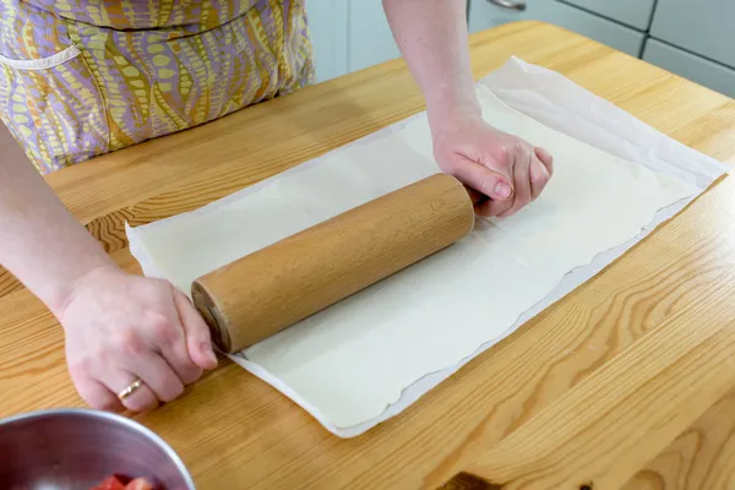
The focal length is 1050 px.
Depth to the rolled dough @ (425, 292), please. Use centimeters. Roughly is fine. 82 centimeters
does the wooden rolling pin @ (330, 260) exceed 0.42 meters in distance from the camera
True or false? true
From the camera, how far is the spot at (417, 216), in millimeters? 823 millimeters
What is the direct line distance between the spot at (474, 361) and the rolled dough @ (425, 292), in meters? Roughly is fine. 0.08 meters
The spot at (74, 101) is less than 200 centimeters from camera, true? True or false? true
